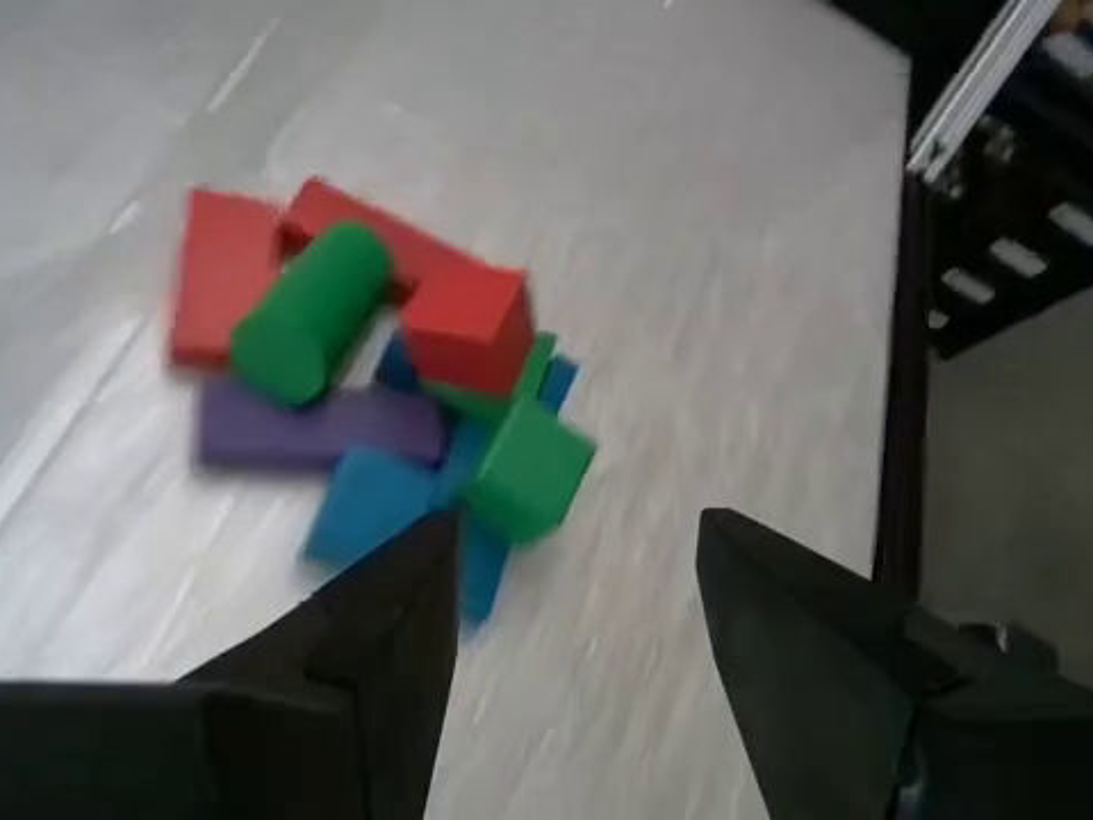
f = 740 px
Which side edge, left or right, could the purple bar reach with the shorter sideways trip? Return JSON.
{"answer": "left"}
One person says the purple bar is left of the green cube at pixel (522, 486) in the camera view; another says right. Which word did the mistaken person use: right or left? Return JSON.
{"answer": "right"}
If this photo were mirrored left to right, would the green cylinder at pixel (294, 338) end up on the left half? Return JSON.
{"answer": "no"}
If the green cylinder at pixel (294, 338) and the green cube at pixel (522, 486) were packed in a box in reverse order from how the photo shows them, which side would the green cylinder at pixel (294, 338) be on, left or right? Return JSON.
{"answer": "right"}
